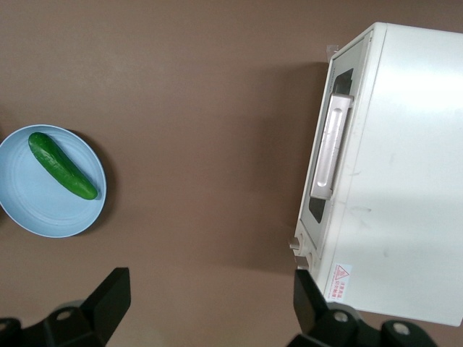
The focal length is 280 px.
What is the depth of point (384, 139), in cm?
32.9
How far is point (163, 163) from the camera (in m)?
0.557
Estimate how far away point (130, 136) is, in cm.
54.8
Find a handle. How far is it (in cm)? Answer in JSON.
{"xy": [329, 152], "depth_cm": 35.3}
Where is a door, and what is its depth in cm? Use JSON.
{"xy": [316, 210], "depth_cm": 43.5}
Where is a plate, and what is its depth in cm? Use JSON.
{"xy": [43, 210], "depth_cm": 57.4}
